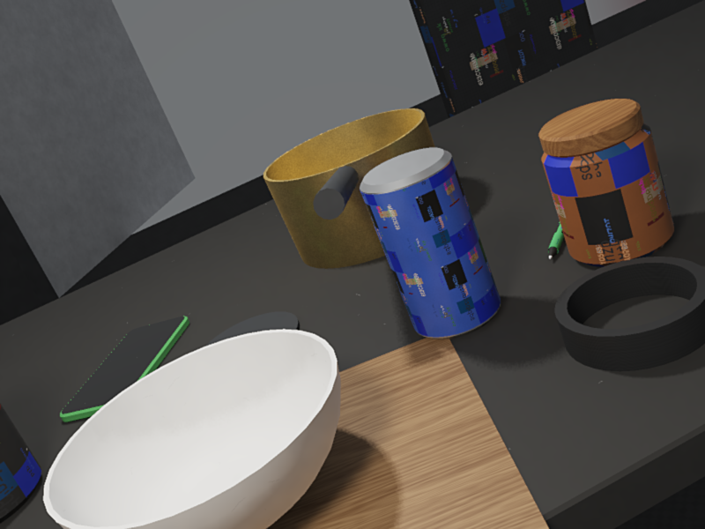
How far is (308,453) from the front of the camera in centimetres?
41.4

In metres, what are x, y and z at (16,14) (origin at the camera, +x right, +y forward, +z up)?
(-1.842, 4.423, 1.369)

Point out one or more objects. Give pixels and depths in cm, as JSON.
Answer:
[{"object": "jar", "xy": [606, 182], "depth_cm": 54.2}]

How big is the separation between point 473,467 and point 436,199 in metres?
0.177

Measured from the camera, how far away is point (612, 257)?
22.26 inches

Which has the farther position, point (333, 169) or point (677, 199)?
point (333, 169)

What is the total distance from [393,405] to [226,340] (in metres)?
0.121

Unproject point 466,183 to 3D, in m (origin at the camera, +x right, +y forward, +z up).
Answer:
(0.120, 0.851, 0.085)

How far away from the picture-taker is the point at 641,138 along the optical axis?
1.776ft

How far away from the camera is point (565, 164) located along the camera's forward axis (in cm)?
55.0

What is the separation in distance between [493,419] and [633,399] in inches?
3.08

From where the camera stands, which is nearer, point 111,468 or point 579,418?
point 579,418

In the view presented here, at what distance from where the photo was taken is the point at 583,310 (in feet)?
1.712

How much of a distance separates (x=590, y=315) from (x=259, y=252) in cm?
45.7

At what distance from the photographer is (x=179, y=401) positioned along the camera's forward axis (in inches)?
21.44

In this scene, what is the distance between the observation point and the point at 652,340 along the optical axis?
447mm

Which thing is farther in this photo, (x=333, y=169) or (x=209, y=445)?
(x=333, y=169)

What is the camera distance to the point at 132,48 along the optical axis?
5375mm
